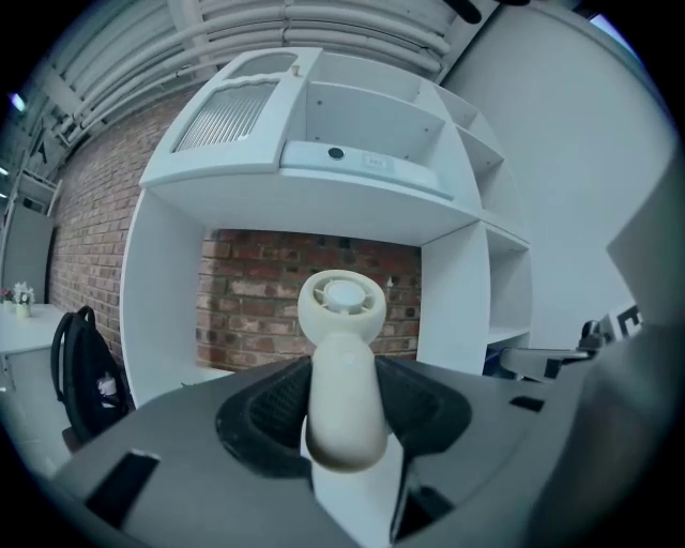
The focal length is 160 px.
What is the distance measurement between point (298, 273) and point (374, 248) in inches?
11.20

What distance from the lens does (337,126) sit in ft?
1.311

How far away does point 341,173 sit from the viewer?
0.236 metres

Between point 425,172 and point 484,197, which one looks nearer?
point 425,172

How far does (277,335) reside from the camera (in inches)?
19.39

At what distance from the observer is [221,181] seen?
0.711ft

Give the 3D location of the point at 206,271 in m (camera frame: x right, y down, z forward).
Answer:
(-0.482, -0.015, 0.465)

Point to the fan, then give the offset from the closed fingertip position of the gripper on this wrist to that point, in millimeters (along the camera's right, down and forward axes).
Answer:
(340,369), offset (-10, 2, -24)

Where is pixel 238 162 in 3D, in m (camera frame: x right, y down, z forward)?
(-0.161, -0.173, 0.190)

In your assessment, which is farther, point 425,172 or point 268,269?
point 268,269

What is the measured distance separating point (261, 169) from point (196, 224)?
0.340 meters

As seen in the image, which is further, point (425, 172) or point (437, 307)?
point (437, 307)

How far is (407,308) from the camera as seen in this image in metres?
0.587

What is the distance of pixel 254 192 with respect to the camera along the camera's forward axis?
10.20 inches

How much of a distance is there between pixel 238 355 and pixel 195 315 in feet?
0.636

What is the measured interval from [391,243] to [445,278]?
0.260m

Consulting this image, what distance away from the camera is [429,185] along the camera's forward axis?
25.9cm

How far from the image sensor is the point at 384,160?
9.82 inches
